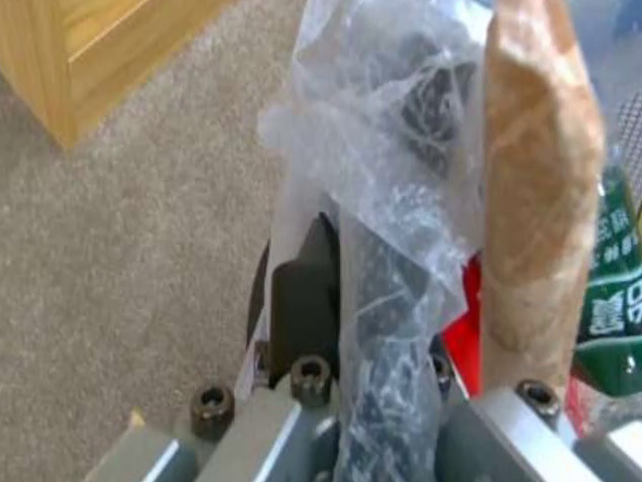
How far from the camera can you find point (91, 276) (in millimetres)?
446

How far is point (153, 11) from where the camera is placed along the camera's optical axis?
0.483m

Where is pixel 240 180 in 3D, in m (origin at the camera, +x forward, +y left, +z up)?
(0.539, 0.089, 0.050)

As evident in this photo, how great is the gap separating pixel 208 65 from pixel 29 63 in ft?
0.661

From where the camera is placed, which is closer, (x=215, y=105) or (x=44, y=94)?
(x=44, y=94)

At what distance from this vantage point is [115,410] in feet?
1.355

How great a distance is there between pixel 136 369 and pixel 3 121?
0.230 meters

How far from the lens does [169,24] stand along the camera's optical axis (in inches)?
20.46

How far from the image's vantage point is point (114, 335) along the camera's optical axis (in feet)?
1.426

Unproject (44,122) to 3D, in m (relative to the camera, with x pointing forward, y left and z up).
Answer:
(0.471, 0.274, 0.088)

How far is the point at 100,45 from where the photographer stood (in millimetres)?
439

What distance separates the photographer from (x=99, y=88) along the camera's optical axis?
47.2 cm

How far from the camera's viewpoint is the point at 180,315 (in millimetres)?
463

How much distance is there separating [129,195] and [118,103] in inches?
3.27

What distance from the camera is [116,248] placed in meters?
0.463

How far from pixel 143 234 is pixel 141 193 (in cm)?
3.5

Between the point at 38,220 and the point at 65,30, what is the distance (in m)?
0.140

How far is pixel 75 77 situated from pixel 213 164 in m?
0.154

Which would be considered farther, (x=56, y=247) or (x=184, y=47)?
(x=184, y=47)

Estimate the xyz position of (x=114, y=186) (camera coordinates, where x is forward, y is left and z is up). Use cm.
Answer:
(48.4, 20.9, 4.1)

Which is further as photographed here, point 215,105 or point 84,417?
point 215,105
